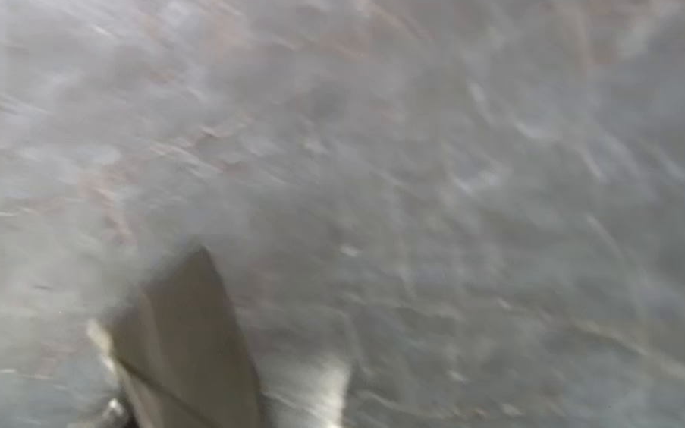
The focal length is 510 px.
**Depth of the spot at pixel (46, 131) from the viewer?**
120 mm

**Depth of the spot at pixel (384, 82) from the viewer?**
107 mm

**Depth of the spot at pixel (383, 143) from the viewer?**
110 mm

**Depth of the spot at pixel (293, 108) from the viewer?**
109 mm

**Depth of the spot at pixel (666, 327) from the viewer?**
119 mm

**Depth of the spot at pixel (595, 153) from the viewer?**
111 mm

